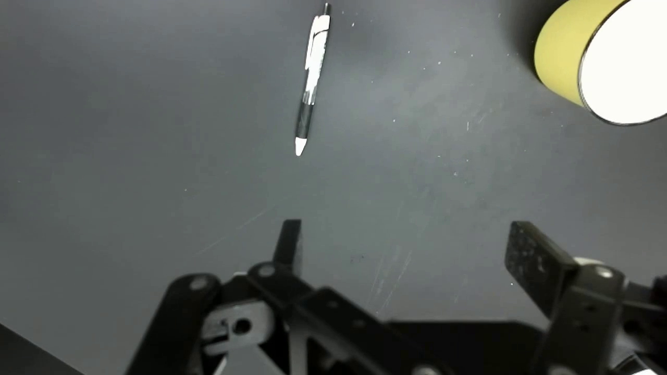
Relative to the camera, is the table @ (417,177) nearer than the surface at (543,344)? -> nope
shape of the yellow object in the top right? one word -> cylindrical
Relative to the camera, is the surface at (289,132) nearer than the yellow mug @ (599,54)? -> nope
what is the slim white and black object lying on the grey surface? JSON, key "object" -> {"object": "pen"}
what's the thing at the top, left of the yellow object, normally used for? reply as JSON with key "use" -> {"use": "writing"}
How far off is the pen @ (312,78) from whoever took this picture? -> 35.0 cm
